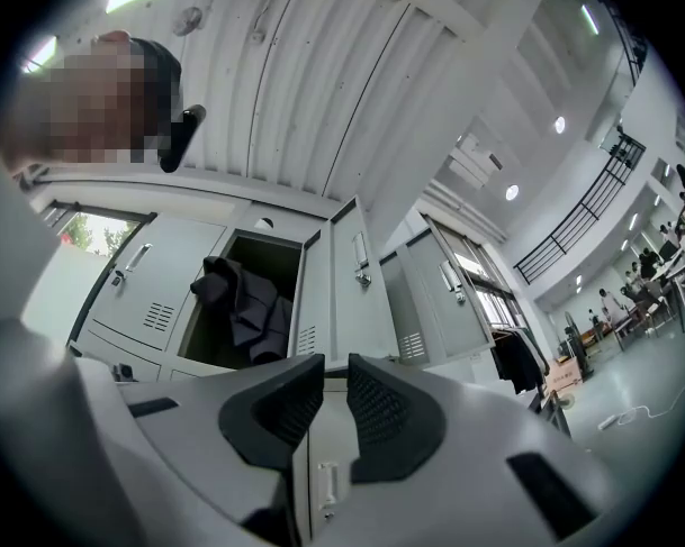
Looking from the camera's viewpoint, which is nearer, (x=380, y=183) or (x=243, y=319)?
(x=243, y=319)

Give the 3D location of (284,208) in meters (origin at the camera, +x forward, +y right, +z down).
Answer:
(1.477, -0.543, -0.608)

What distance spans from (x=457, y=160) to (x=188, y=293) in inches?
181.51

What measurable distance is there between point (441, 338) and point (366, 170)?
1488mm

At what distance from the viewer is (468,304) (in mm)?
381

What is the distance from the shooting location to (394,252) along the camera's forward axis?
652 mm

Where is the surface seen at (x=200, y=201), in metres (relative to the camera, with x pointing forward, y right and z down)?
(1.162, -1.237, -0.630)

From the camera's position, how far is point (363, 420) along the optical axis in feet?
0.275

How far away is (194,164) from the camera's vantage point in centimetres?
112.9

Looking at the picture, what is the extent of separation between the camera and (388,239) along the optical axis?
1675mm

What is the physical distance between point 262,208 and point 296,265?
1.051m

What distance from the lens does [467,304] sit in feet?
1.255

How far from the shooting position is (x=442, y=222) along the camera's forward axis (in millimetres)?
4066

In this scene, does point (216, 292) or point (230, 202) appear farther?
point (230, 202)

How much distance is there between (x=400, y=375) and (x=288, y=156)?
1657 mm

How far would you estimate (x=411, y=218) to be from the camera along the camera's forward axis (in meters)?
2.103

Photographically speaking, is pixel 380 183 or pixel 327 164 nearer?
pixel 327 164

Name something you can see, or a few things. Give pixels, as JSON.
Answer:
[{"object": "white ribbed ceiling", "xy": [316, 89]}, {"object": "railed mezzanine", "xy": [576, 218]}, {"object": "window", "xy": [86, 230]}]
